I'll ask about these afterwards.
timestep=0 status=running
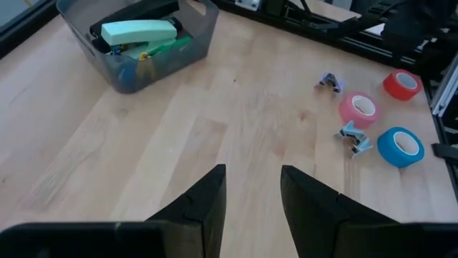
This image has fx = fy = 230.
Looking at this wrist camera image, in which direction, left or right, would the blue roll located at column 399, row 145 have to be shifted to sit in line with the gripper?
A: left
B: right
A
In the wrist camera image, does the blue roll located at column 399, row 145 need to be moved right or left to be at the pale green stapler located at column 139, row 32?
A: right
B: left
B
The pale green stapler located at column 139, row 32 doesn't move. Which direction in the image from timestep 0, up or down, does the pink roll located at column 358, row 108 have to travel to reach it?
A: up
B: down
A
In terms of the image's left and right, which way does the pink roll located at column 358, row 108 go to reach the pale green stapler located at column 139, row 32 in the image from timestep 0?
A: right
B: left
B
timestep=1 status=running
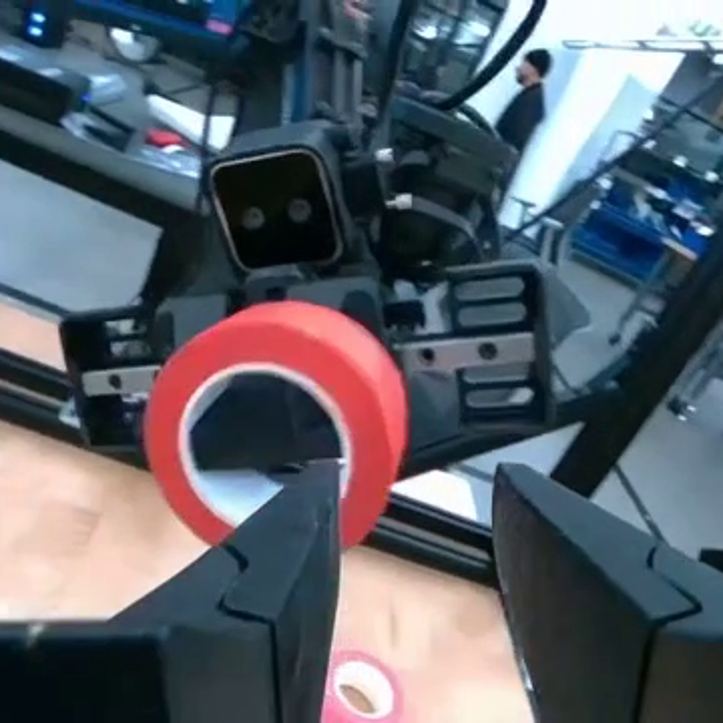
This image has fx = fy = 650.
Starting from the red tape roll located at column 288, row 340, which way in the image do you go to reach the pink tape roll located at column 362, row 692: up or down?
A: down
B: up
A
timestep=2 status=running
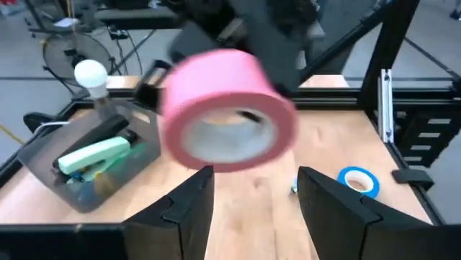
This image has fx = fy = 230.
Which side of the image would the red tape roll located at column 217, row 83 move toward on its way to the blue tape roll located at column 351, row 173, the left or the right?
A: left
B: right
B
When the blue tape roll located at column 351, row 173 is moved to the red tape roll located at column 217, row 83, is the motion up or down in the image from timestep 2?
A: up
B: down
A
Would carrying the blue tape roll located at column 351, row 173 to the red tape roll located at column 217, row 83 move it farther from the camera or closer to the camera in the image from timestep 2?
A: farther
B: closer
B
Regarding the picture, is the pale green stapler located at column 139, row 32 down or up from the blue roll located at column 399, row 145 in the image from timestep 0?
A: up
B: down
A
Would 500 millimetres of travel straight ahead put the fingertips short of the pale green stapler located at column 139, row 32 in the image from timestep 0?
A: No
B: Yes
A
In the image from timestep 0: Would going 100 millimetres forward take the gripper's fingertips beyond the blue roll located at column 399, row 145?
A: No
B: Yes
A
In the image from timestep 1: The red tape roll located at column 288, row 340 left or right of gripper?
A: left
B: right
A
